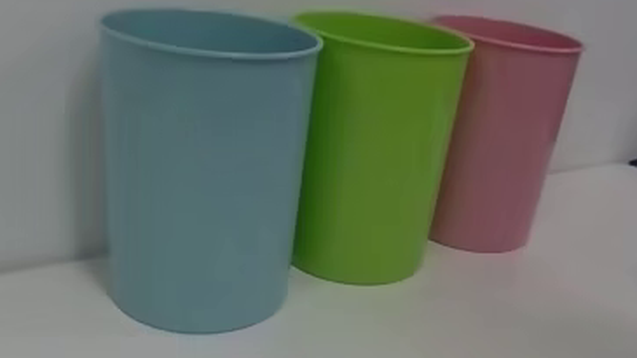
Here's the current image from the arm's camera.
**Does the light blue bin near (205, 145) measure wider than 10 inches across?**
no

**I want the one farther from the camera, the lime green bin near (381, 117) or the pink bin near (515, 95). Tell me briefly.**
The pink bin sits farther back.

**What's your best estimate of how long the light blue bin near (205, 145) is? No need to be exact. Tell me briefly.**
Somewhere around 10 inches.

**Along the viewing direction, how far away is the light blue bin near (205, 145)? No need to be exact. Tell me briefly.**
Depth: 18 inches.

